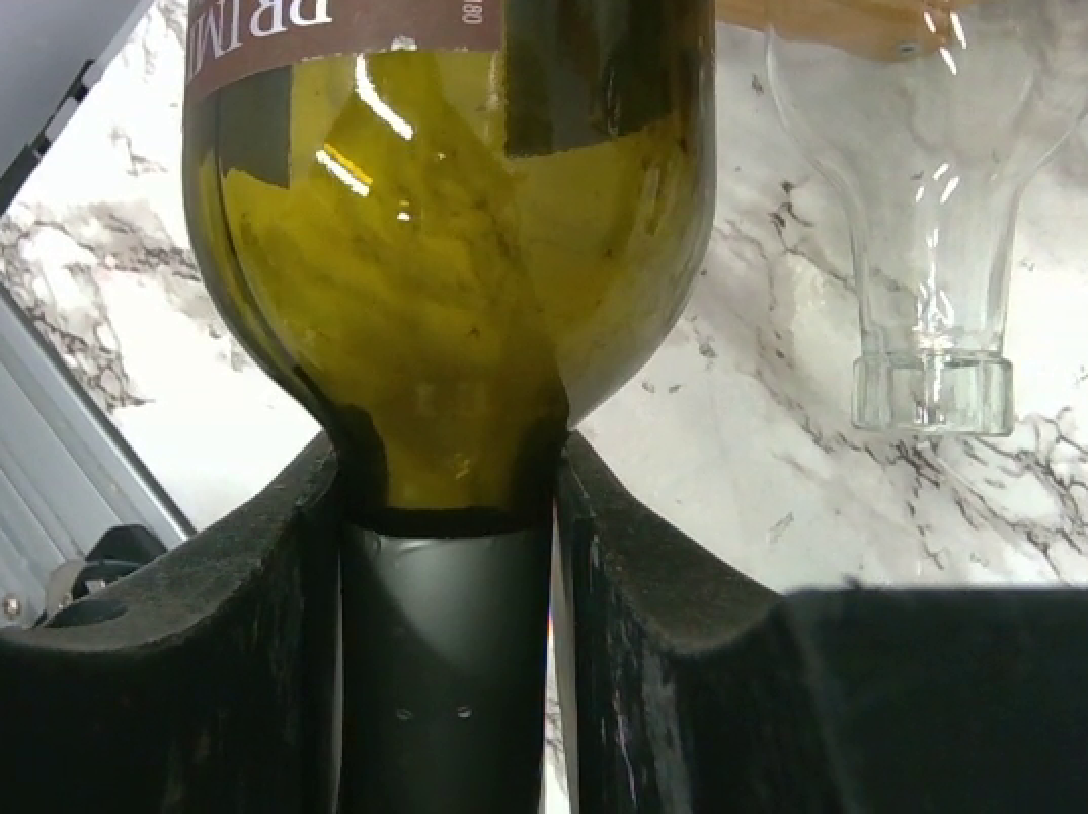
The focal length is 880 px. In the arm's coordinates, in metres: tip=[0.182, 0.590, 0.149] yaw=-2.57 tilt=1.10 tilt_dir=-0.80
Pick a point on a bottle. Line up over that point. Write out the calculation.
Bottle: at (446, 114)
Where the gripper would land: (460, 445)
Offset right in the picture ~ 0.021 m
Offset up in the picture ~ 0.034 m
Picture right, in the arm's axes = (cos(yaw), sin(yaw)) = (cos(-2.57), sin(-2.57)) = (-0.841, -0.541)
Picture up, in the arm's axes = (-sin(yaw), cos(yaw)) = (0.541, -0.841)
Move = offset right * picture right + offset up * picture up = 0.021 * (-0.841, -0.541) + 0.034 * (0.541, -0.841) = (0.001, -0.040) m
New position = tip + move = (0.182, 0.590) + (0.001, -0.040) = (0.183, 0.550) m
Distance to move = sqrt(0.001**2 + (-0.040)**2) = 0.040 m
Lined up before moving (within 0.02 m)? 0.040 >= 0.02, so no
